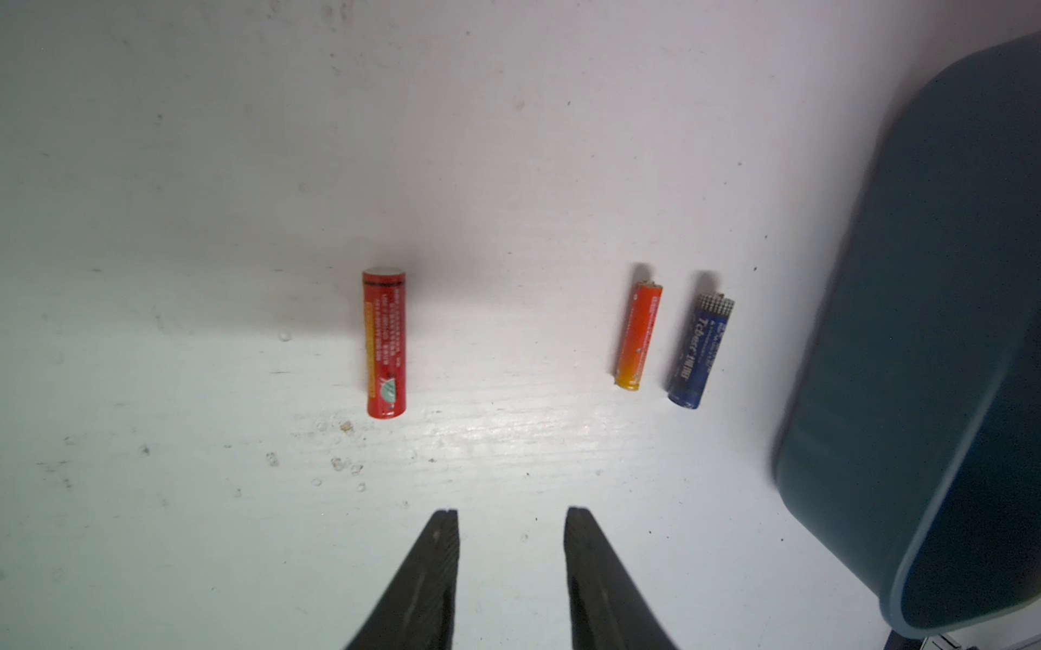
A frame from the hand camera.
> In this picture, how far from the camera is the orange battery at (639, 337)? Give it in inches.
5.8 inches
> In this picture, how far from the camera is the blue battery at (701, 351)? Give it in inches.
6.1 inches
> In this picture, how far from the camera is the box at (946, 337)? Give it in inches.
5.2 inches
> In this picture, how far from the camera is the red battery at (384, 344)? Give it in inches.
4.8 inches
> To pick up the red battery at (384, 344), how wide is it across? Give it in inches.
0.5 inches
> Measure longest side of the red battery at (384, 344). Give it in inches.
2.0 inches
